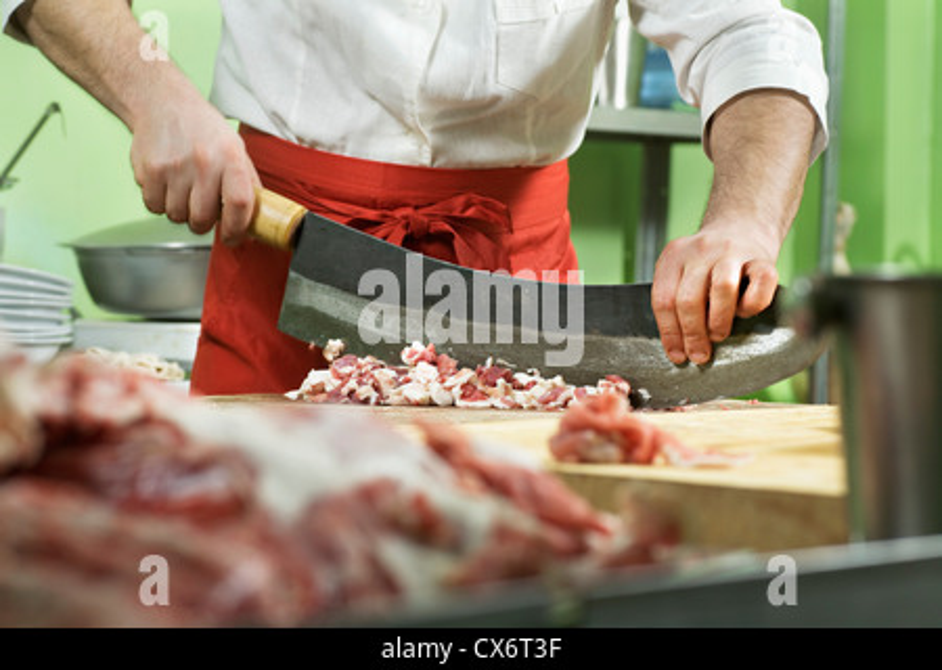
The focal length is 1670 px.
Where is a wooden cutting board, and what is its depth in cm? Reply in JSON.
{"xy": [696, 497], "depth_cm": 106.5}
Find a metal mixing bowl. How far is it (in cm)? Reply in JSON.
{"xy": [145, 269], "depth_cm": 226.8}
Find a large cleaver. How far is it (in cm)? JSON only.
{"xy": [507, 315], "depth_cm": 158.8}
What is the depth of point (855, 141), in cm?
302.8
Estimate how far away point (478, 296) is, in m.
1.586
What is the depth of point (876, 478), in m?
0.949
